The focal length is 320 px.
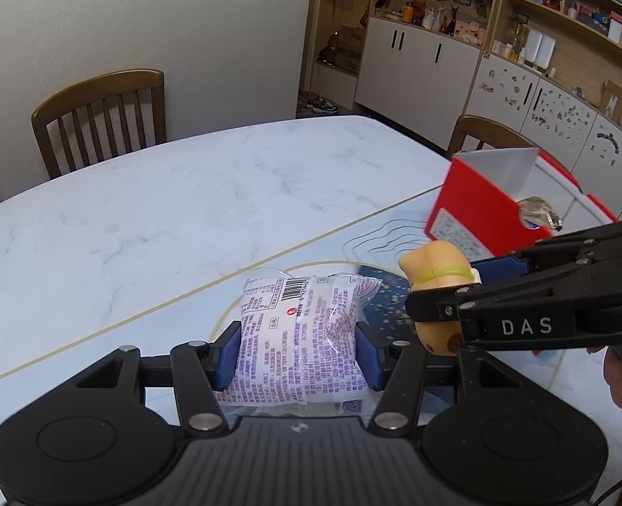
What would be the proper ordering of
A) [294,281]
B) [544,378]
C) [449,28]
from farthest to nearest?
1. [449,28]
2. [544,378]
3. [294,281]

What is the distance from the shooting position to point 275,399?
121 mm

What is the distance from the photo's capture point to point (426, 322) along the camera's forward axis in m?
0.173

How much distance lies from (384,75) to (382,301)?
7.949 feet

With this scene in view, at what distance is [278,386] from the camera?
0.400 ft

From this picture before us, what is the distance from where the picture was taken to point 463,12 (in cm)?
166.0

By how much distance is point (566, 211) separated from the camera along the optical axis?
0.402 m

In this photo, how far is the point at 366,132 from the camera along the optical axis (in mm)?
581

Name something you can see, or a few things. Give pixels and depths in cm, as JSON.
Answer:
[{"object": "blue desk mat", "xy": [90, 351], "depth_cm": 20.7}, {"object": "white marble table", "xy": [175, 207], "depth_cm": 34.8}]

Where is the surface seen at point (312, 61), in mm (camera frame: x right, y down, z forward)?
(32, -1872, 2705)

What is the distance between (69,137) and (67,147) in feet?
0.128

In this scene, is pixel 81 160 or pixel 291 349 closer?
pixel 291 349

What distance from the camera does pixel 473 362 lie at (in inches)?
3.24

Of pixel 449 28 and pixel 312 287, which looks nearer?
pixel 312 287

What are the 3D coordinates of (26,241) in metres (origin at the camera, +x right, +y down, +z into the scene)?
(-0.346, -0.014, 0.270)

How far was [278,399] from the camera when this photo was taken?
121mm

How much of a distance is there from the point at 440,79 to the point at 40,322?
235.0cm

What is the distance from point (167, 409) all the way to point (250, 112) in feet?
4.009
